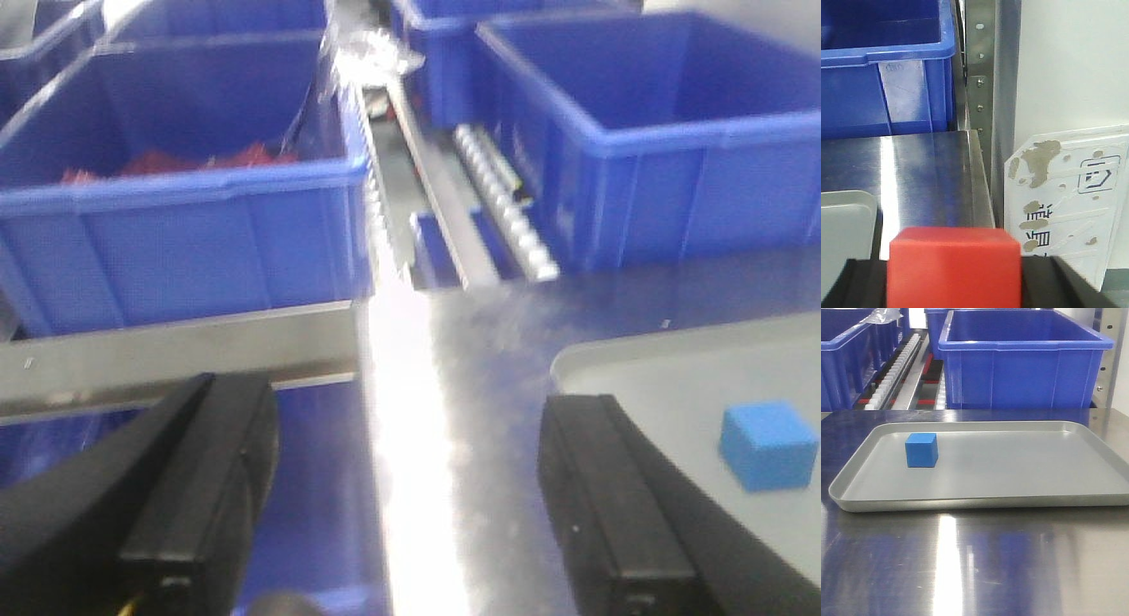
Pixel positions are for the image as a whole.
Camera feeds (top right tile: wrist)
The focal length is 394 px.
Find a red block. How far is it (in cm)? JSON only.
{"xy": [954, 298], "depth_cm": 9.5}
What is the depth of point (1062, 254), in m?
1.106
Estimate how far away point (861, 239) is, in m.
0.442
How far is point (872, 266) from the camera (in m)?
0.106
